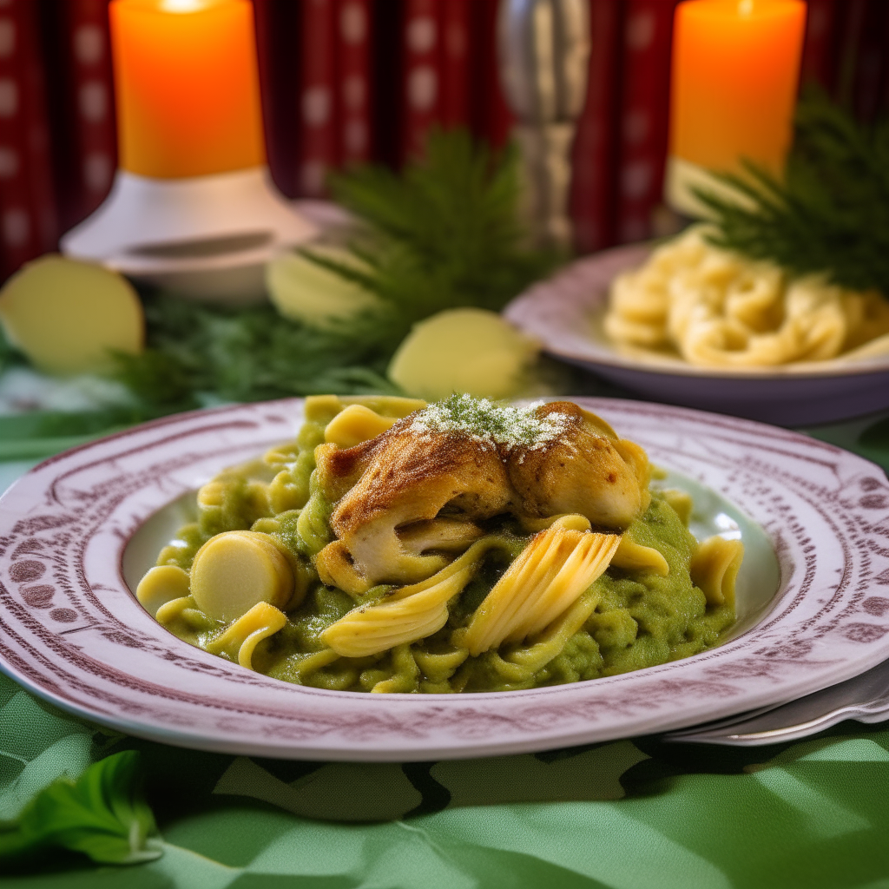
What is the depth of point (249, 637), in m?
0.660
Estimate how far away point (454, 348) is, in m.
0.864
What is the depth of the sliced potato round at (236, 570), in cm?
69.1
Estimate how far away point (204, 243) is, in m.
0.993
